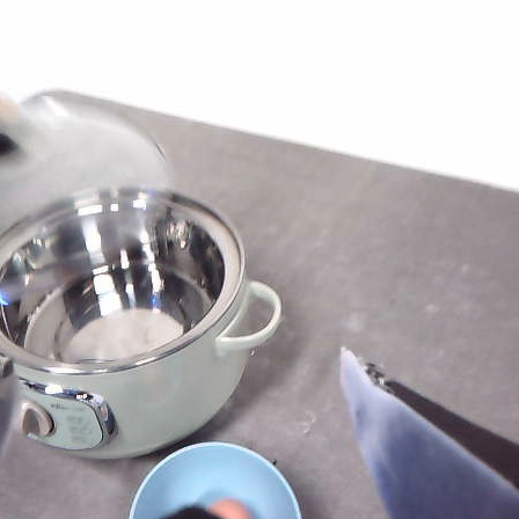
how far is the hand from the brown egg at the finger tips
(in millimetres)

Approximately 299 millimeters

